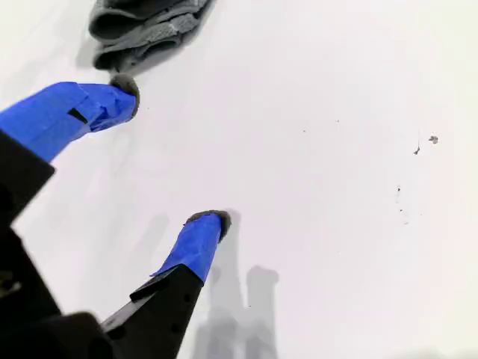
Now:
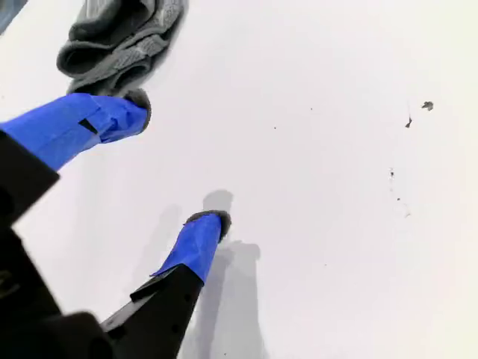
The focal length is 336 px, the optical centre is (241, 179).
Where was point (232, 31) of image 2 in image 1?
out of view
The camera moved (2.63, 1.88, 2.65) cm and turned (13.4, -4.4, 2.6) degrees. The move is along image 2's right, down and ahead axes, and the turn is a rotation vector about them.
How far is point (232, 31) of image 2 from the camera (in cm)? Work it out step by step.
Match in image 1: out of view, so can't triangulate
Depth by eye: about 20.9 cm
